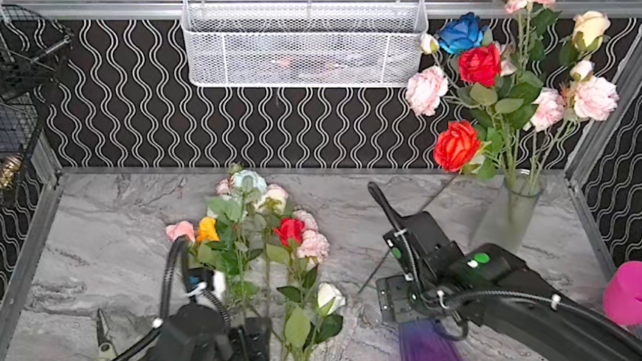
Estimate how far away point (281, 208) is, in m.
1.123
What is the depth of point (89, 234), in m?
1.124
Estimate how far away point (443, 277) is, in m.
0.603
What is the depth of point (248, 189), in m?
1.081
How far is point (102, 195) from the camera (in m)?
1.187
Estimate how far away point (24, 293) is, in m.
1.041
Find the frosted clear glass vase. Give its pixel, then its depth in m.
(522, 187), 0.955 m
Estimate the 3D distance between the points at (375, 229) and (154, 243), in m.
0.447
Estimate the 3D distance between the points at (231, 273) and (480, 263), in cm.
53.1
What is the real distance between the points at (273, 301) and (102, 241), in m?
0.373
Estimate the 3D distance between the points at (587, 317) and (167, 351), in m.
0.420
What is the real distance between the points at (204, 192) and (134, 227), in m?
0.166
